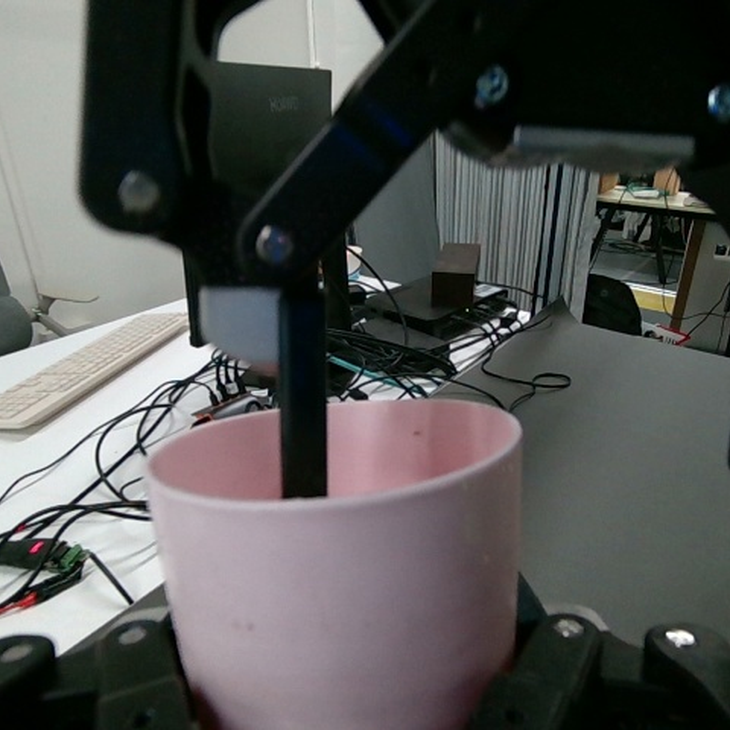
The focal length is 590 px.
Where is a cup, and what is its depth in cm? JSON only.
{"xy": [342, 578], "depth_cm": 8.3}
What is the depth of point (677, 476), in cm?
73.1
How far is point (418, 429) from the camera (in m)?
0.140
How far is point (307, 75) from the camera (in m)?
0.937
